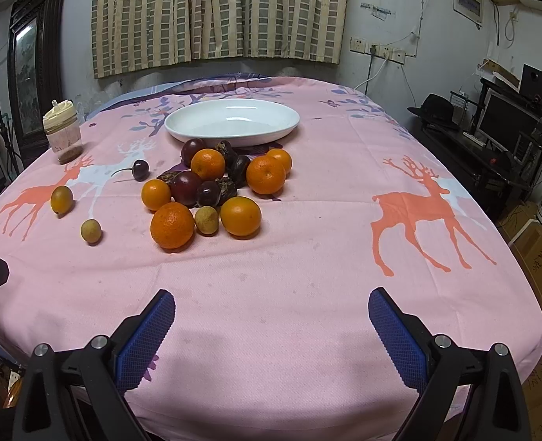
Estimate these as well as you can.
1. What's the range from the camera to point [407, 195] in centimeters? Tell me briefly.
About 28.9 cm from the camera.
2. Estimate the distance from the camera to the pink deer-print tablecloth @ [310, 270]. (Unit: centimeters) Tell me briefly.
About 19.5 cm from the camera.
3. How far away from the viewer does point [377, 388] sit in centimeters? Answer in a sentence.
The camera is 11.7 cm from point [377, 388].
